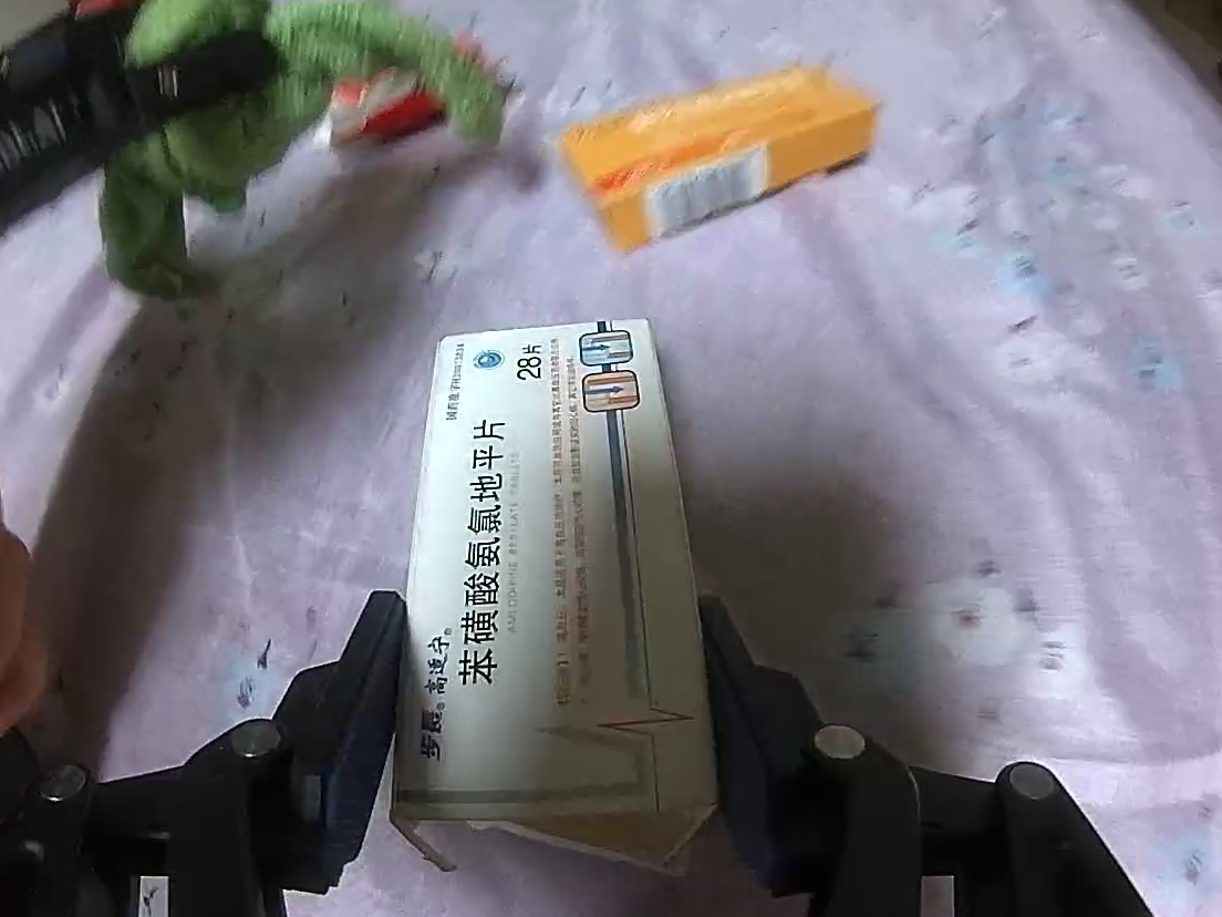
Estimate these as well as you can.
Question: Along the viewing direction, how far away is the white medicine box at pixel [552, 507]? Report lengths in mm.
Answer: approx. 128 millimeters

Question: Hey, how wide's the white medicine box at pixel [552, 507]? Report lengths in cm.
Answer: approx. 5.2 centimeters

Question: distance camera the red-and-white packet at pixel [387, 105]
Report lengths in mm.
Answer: approx. 264 millimeters

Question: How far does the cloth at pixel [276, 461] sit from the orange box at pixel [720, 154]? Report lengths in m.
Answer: approx. 0.165 meters

